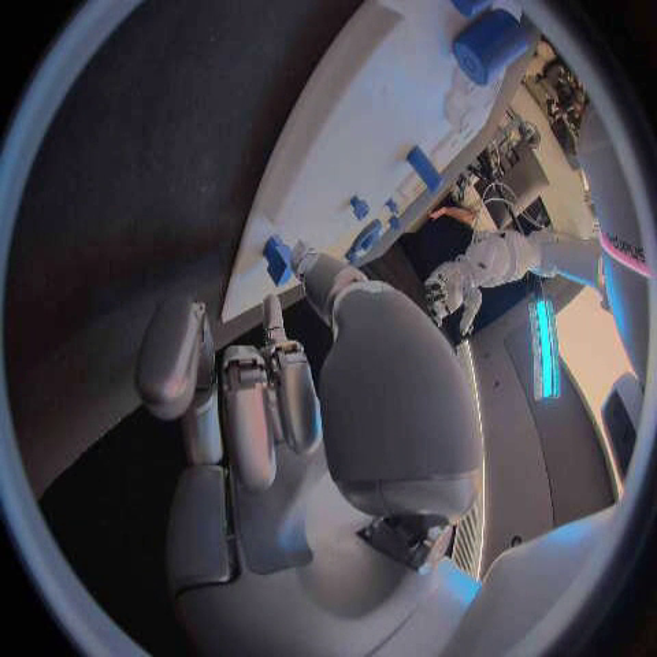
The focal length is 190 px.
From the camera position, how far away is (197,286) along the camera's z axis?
11.2 cm

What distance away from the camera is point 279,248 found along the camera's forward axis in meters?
0.120

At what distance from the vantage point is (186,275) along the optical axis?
0.096 meters

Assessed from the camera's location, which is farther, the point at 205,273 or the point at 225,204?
the point at 205,273

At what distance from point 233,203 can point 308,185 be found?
42 millimetres

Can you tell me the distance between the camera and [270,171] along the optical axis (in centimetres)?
8.1

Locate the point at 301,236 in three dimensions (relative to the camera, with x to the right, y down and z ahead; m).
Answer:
(-0.018, -0.062, 0.146)

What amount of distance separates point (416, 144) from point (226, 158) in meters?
0.152

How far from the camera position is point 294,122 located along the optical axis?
64 mm

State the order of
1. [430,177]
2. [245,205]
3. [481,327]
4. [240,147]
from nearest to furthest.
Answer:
1. [240,147]
2. [245,205]
3. [430,177]
4. [481,327]

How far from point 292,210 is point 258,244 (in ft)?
0.120

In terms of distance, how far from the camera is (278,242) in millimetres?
122

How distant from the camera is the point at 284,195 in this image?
0.279ft

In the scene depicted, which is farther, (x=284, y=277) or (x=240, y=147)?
(x=284, y=277)

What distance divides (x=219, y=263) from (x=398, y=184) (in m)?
0.227

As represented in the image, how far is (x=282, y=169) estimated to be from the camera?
0.078 metres

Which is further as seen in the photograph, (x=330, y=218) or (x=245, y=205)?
(x=330, y=218)

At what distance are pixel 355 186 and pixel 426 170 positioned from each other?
70 millimetres

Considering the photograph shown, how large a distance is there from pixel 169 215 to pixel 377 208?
241 millimetres

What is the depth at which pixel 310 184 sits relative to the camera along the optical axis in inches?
3.48

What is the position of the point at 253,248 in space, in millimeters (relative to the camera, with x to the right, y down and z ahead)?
(-49, -45, 119)

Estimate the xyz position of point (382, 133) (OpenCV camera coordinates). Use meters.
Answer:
(0.036, -0.095, 0.085)

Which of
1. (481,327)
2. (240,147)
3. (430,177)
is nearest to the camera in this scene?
(240,147)
